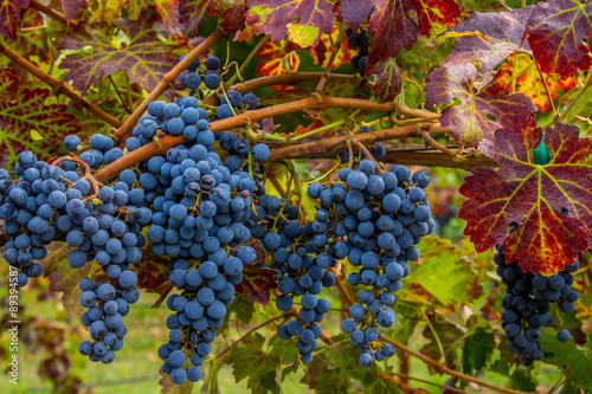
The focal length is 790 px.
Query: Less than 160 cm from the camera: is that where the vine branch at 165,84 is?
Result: Yep
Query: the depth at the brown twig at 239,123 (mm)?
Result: 628 mm
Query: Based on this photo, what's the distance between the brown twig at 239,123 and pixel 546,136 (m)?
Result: 0.249 m
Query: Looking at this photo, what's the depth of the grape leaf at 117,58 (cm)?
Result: 76.3 cm
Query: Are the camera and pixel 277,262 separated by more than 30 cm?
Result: Yep
